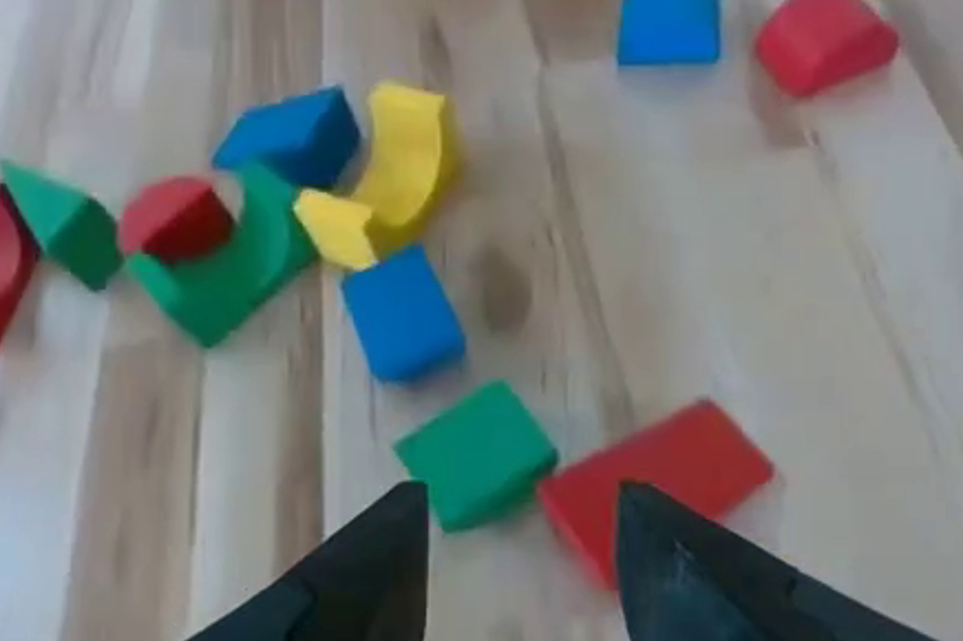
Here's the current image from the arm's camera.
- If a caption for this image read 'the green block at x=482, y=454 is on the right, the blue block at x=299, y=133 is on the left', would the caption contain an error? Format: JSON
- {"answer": "no"}
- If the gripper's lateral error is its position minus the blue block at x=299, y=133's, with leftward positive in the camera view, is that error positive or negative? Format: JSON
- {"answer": "negative"}
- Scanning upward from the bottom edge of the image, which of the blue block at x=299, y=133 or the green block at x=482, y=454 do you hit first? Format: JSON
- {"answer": "the green block"}
